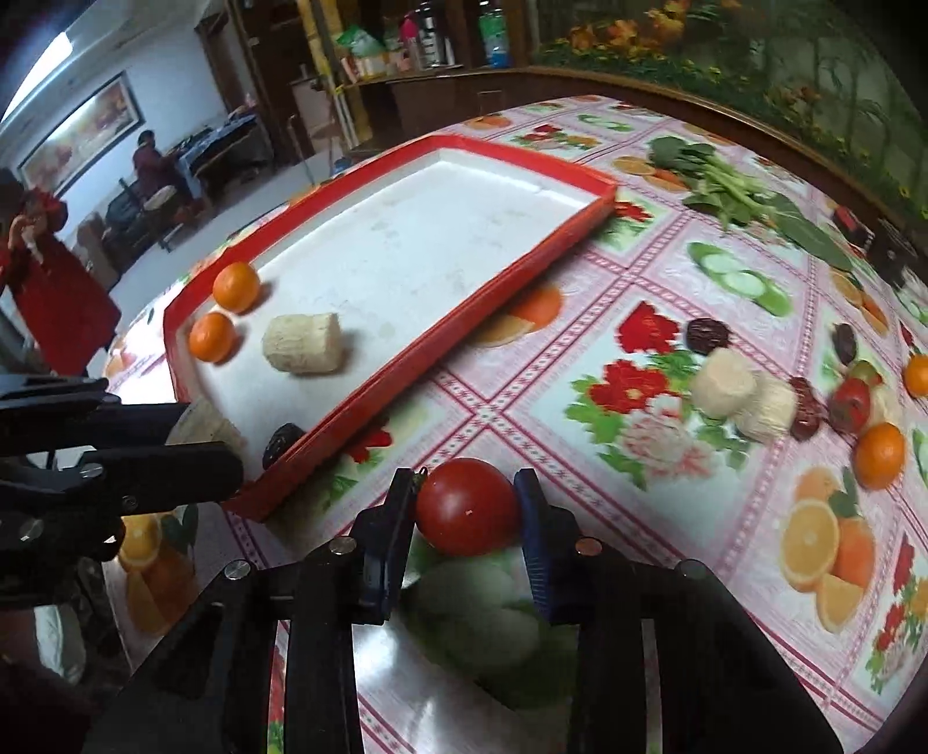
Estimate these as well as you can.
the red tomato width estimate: 0.031 m
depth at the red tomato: 0.097 m
